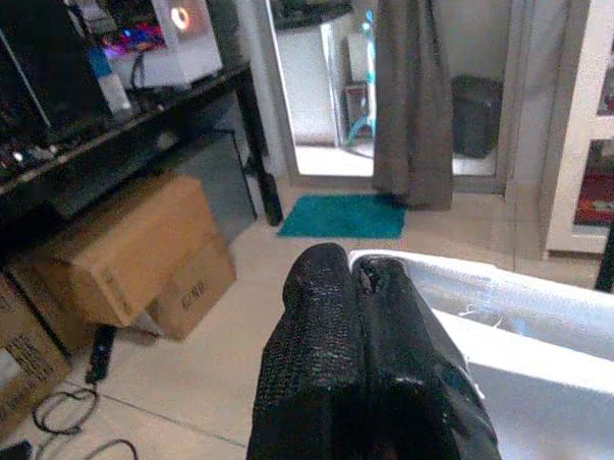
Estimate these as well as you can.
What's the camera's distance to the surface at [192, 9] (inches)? about 45.6 in
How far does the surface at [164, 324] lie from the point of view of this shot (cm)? about 125.8 cm
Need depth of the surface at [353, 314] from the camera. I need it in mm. about 67 mm
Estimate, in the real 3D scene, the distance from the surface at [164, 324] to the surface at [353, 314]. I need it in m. about 1.298 m
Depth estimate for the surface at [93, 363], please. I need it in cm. about 120.8 cm
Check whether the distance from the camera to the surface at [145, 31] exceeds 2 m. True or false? false
